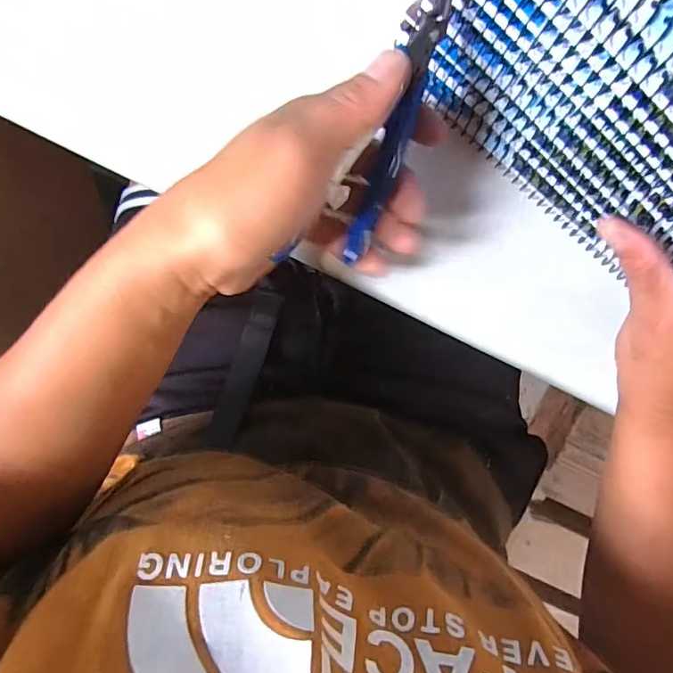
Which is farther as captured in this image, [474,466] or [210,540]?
[474,466]

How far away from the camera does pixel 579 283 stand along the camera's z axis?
28.2 centimetres

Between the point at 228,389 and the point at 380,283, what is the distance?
16.3 cm

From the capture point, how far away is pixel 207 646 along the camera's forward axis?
17.6 centimetres

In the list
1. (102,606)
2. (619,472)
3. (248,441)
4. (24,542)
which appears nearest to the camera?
(102,606)

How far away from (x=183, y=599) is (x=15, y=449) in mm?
95

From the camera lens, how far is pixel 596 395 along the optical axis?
293 mm

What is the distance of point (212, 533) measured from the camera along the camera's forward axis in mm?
210

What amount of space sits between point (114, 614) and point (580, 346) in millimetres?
263

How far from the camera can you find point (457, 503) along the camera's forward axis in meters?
0.384

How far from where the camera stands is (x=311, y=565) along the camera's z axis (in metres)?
0.211

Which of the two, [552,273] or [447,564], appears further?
[552,273]

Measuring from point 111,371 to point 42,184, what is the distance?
12.82 inches

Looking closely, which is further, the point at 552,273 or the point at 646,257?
the point at 552,273

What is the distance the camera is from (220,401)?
379 millimetres

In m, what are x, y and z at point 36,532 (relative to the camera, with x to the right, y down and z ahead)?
(-0.136, 0.088, 0.235)

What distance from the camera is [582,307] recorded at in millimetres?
286

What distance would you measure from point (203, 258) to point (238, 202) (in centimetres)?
2.4

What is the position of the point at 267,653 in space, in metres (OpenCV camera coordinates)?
(-0.023, 0.105, 0.172)

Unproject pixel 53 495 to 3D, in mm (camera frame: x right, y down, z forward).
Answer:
(-130, 72, 237)

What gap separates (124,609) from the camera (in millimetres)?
183

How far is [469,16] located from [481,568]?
0.244 metres

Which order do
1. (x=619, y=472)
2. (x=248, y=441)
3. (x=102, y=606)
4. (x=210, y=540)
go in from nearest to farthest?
1. (x=102, y=606)
2. (x=210, y=540)
3. (x=619, y=472)
4. (x=248, y=441)
